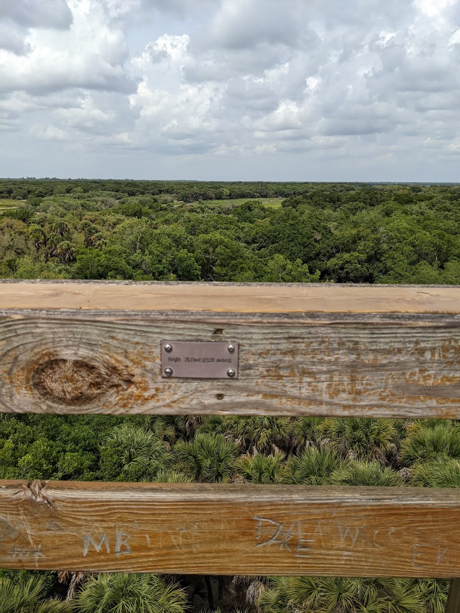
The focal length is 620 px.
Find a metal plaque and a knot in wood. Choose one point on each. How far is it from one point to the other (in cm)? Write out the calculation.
Metal plaque: pixel (199, 359), depth: about 83.8 cm
Knot in wood: pixel (69, 381), depth: about 85.9 cm
Gap across the image: about 18.3 cm
Depth gap = 85.9 - 83.8 = 2.1 cm
Distance = sqrt(gap across the image^2 + depth gap^2) = sqrt(18.3^2 + 2.1^2) = 18.4 cm
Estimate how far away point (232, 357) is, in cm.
83.8
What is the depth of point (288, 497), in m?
0.929
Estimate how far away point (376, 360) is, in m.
0.842
